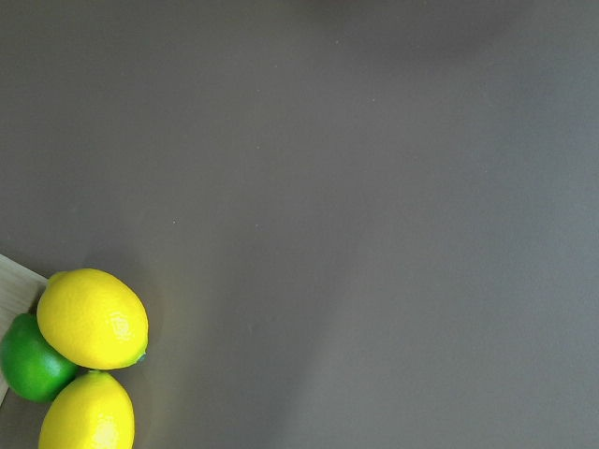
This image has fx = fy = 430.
distance camera the point at 537,380
32.3 centimeters

Where along the depth axis is the point at 488,224, counting from the camera?
33.3 centimeters

Tell me the distance between the camera and the point at 281,278.
35.2 centimeters

what is distance of the point at 401,181 to the camera
34.3 centimeters

Please tell me the depth of the point at 528,407 as seen from the camera.
32.2 centimeters

